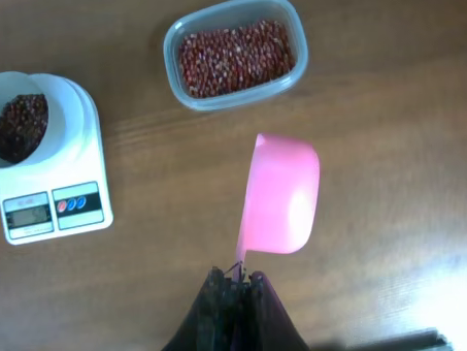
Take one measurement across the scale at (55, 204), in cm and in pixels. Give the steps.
Actual span ≈ 21.6 cm
Opposite edges: (20, 72), (50, 238)
Span in pixels = √((50 − 20)² + (238 − 72)²) = 169 px
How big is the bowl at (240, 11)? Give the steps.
Actual span ≈ 16.2 cm
Opposite edges: (167, 71), (304, 34)
Span in pixels = √((304 − 167)² + (71 − 34)²) = 142 px
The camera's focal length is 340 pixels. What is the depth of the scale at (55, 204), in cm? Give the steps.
Distance = focal length × actual span / span in pixels = 340 × 21.6 / 169 = 43.5 cm
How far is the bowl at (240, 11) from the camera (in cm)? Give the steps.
Distance = focal length × actual span / span in pixels = 340 × 16.2 / 142 = 38.8 cm
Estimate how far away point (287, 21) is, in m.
0.391
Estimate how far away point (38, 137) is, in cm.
42.6
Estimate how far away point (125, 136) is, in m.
0.465
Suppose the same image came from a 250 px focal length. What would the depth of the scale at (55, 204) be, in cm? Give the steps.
Distance = focal length × actual span / span in pixels = 250 × 21.6 / 169 = 32.0 cm
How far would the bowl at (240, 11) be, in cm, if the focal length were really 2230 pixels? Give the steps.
Distance = focal length × actual span / span in pixels = 2230 × 16.2 / 142 = 254.4 cm
